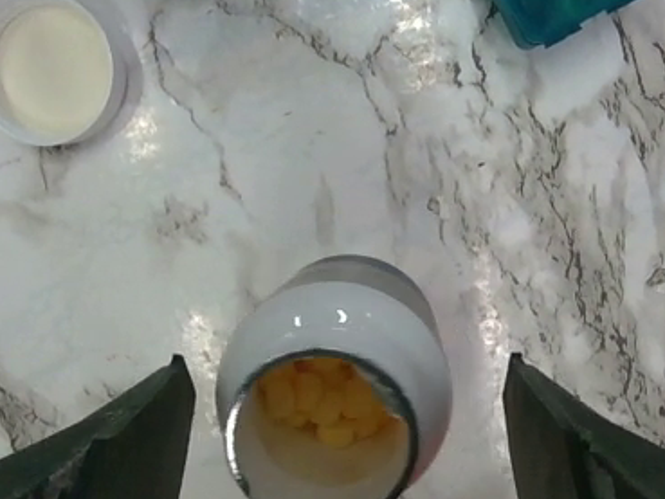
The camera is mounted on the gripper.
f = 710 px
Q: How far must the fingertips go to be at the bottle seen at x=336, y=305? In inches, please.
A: 0.7 in
